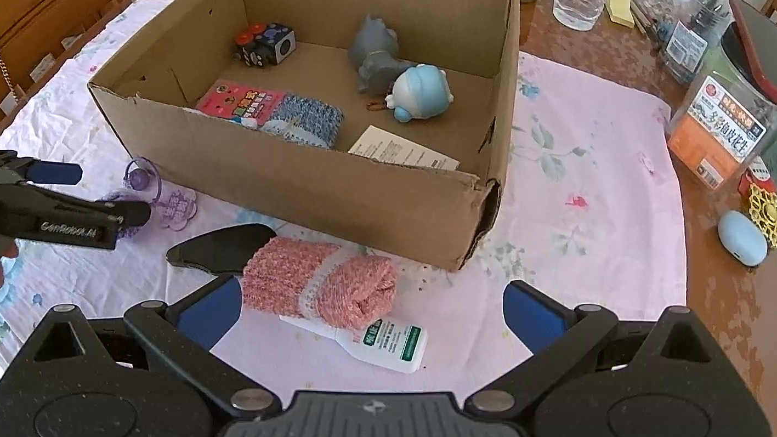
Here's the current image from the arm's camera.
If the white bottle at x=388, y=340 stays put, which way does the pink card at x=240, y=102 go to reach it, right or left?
Right.
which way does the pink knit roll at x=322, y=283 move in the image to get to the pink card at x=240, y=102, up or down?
Up.
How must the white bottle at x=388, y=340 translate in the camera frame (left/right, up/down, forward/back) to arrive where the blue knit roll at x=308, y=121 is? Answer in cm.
5.7 centimeters to the left, 13.9 centimeters up, 7.5 centimeters forward.
